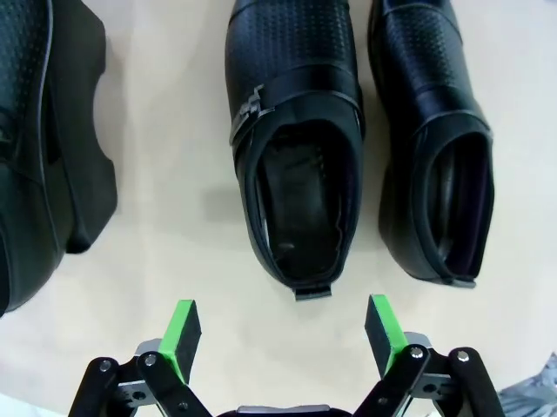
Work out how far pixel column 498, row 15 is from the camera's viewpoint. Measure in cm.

22.1 centimetres

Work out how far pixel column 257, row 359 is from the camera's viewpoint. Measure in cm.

32.3 centimetres

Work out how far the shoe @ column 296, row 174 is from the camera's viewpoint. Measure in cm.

19.7 centimetres

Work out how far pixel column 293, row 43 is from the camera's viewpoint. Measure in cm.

17.4 centimetres

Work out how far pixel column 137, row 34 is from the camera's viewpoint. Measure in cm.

21.8 centimetres

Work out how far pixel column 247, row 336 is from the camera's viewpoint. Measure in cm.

31.3 centimetres

